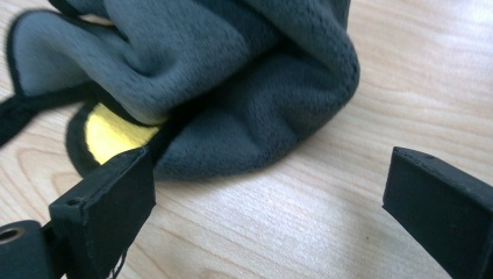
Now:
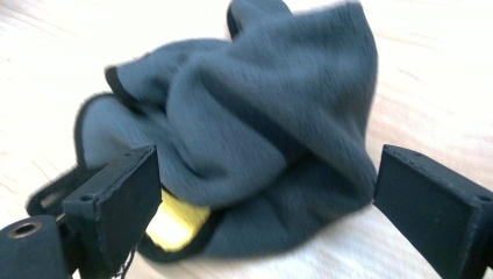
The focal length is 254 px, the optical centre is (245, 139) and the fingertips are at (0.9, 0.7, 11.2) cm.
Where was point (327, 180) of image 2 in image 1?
[301, 75]
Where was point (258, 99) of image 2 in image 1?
out of view
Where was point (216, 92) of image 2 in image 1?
out of view
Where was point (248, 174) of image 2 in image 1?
[201, 59]
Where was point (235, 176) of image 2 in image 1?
[186, 62]
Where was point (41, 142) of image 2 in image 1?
out of view
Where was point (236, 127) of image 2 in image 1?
[186, 4]
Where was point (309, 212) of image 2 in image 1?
[282, 119]
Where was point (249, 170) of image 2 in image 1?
[202, 53]
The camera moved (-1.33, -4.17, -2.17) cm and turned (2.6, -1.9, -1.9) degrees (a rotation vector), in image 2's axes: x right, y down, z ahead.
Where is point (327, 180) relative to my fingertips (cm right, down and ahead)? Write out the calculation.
Match in image 1: (301, 75)
Lens distortion: small
With the camera's turn undone = (301, 75) rotated by (-2.6, 1.9, 1.9) degrees = (311, 89)
Disparity in y = 89 - 180 = -91 px
Pixels from centre = 89 - 139 = -50 px
Depth = (focal length × move down - pixels from centre × move ahead) / disparity = (254 × (-4.17) - (-50) × (-2.17)) / (-91) = (-1059.18 - 108.5) / (-91) = -1167.68 / (-91) = 12.8 cm
Right of the camera = (x - centre x) × depth / focal length = (327 - 245) × 12.8 / 254 = 4.1 cm
Down from the camera = (y - centre y) × depth / focal length = (180 - 139) × 12.8 / 254 = 2.1 cm
Offset = (right, down, depth) - fingertips = (4.1, 2.1, 12.8) - (0.9, 0.7, 11.2) = (3.2, 1.4, 1.6) cm
Would closing now pinch that exact spot? no
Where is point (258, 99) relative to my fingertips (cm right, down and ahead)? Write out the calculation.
Match in image 1: out of view, so can't triangulate
Depth ≈ 9.8 cm
Right of the camera = (x - centre x) × depth / focal length = (258 - 245) × 9.8 / 254 = 0.5 cm
Down from the camera = (y - centre y) × depth / focal length = (99 - 139) × 9.8 / 254 = -1.5 cm
Offset = (right, down, depth) - fingertips = (0.5, -1.5, 9.8) - (0.9, 0.7, 11.2) = (-0.4, -2.2, -1.4) cm
Would closing now pinch that exact spot? no
